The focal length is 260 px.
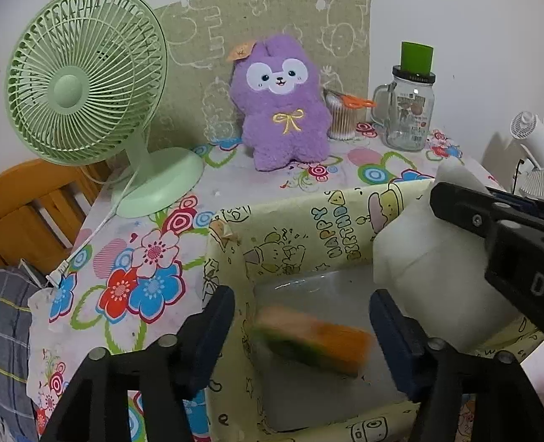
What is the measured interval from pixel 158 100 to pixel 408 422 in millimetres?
342

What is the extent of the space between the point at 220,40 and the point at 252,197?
0.916ft

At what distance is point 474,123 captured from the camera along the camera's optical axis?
0.49m

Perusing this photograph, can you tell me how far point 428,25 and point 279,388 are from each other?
629mm

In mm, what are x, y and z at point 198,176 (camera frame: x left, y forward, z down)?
(117, 390, -70)

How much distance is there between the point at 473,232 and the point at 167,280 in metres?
0.27

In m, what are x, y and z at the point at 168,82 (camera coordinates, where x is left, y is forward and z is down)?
(0.191, 0.387, -0.246)

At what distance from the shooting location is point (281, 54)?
0.34 m

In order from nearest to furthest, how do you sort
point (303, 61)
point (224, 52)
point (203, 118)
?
point (303, 61)
point (224, 52)
point (203, 118)

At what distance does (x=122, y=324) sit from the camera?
225 millimetres

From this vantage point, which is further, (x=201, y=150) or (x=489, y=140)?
(x=489, y=140)

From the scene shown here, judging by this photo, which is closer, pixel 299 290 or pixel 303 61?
pixel 299 290

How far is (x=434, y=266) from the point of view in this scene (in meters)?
0.11

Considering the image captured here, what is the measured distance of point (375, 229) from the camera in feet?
0.64

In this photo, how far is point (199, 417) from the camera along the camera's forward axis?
0.515 ft

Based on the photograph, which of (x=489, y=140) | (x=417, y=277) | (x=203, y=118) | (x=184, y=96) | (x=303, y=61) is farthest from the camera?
(x=489, y=140)

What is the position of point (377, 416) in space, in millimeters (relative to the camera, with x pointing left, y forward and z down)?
(-44, 83, 88)

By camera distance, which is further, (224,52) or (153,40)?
(224,52)

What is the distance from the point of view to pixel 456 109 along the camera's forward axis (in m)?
0.47

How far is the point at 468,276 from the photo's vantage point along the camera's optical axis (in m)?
0.09

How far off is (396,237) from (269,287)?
0.13 m

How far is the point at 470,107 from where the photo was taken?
1.520 ft

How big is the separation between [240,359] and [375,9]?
21.27 inches
